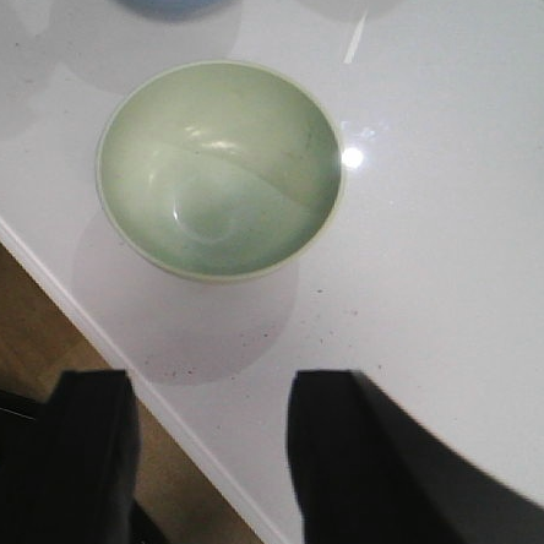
Give me the width of the green bowl, please. I need it in meters. Reply in plain English.
Maybe 0.129 m.
